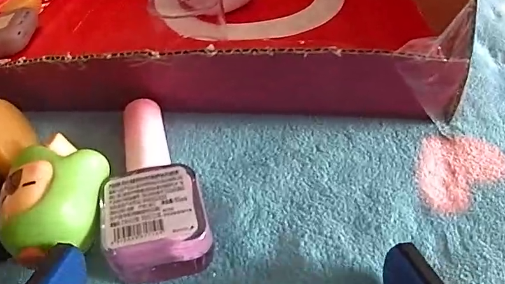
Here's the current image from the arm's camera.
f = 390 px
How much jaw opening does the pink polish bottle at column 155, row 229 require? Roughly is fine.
~33 mm
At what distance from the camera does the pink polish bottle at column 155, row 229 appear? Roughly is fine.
~114 mm
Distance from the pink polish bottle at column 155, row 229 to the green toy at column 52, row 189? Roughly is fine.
~35 mm
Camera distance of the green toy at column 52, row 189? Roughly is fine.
~113 mm
